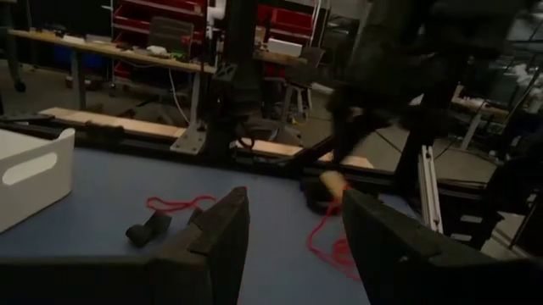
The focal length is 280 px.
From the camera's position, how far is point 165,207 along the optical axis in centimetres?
35.9

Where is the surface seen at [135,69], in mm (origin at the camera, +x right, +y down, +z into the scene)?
(-1425, -887, 2814)

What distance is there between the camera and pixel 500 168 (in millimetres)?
573

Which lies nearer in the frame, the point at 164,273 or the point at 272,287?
the point at 164,273

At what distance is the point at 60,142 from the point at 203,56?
2.371 metres

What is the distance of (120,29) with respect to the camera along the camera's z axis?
2.764 meters

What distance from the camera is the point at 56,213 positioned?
1.024ft

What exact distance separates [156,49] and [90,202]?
2612 millimetres

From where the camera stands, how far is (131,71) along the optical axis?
111.71 inches

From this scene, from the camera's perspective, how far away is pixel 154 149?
47.9 cm

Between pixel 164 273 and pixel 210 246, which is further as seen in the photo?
pixel 210 246

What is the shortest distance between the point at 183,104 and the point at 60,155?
9.070ft

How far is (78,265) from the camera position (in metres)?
0.035

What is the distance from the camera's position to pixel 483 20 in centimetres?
23.7

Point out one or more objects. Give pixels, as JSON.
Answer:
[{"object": "tan band", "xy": [333, 183]}]

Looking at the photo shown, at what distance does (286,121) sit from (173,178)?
8.621ft

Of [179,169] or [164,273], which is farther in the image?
[179,169]

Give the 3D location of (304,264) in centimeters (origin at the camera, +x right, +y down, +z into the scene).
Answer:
(3.5, 12.5, 31.1)
